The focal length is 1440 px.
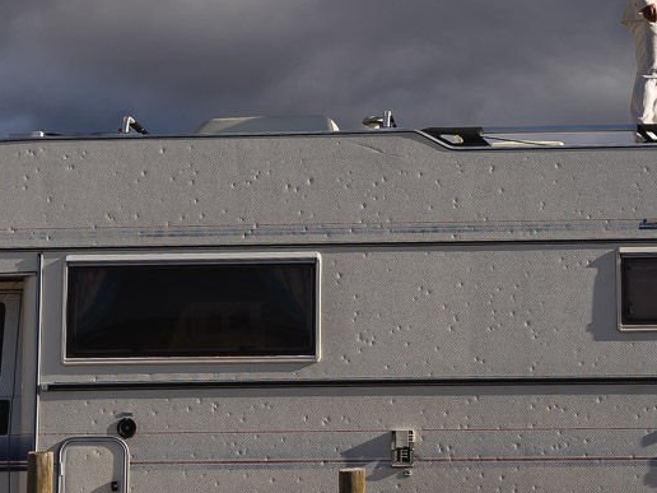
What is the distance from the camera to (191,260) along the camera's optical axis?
380 inches

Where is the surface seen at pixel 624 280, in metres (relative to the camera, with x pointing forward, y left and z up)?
(9.25, -1.93, -0.22)

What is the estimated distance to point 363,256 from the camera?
9564 millimetres

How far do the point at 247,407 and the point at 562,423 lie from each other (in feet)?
6.78

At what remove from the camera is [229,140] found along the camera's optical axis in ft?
32.2

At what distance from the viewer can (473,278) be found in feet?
30.9

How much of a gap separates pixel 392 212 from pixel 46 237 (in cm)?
234

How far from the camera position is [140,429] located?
9.65m

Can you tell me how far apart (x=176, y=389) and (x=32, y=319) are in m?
1.09

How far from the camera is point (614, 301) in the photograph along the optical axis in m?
9.22

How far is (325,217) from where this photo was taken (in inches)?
379

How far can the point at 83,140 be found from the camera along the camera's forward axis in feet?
32.6

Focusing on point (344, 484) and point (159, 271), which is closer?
point (344, 484)

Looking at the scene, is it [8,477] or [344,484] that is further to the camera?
[8,477]

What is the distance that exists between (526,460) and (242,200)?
2.56 metres

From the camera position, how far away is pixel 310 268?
9.58 m

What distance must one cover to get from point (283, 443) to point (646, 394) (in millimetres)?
2392

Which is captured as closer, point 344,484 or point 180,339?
point 344,484

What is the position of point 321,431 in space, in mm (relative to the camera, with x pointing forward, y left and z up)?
(9455, 44, -1210)

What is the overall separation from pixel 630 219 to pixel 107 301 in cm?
352

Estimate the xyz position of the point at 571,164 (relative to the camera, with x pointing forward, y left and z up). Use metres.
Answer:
(9.44, -1.61, 0.54)
